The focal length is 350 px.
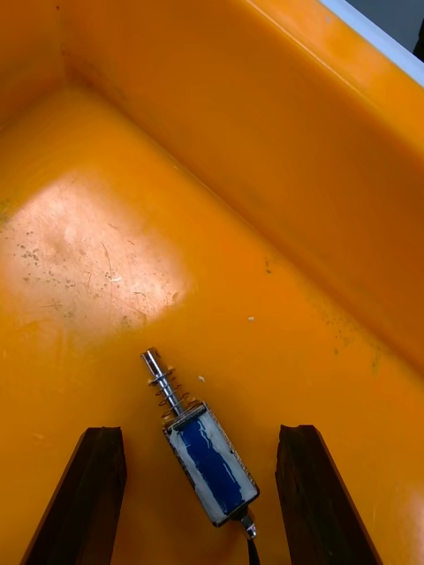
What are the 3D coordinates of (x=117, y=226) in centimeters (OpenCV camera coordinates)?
(-3.1, -1.7, 12.4)

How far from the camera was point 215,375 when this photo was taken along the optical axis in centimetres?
11.5

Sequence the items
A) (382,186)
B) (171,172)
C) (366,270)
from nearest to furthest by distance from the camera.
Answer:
(382,186), (366,270), (171,172)

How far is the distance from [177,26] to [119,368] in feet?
0.33

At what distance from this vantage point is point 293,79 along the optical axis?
81 millimetres

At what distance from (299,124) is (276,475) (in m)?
0.10

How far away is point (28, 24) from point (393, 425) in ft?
0.60

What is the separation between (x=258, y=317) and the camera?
4.83 inches

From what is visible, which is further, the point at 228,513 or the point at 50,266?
the point at 50,266

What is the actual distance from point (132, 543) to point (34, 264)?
0.09 metres

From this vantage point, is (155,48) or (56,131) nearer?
(155,48)

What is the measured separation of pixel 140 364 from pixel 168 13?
0.10m

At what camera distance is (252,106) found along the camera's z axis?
95mm

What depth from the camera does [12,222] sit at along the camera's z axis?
119 millimetres

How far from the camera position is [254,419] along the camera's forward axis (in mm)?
114

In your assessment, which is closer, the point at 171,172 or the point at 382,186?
the point at 382,186

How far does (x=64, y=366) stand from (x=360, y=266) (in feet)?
0.33

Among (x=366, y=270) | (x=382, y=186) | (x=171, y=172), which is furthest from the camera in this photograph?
(x=171, y=172)

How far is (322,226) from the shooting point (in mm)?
110

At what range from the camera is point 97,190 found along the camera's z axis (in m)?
0.13

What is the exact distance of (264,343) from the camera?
0.12 m

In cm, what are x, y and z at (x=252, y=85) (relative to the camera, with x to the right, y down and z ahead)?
(1.3, -4.9, 9.0)

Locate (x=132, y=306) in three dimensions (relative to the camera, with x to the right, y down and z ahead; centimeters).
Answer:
(-2.4, 1.1, 11.7)
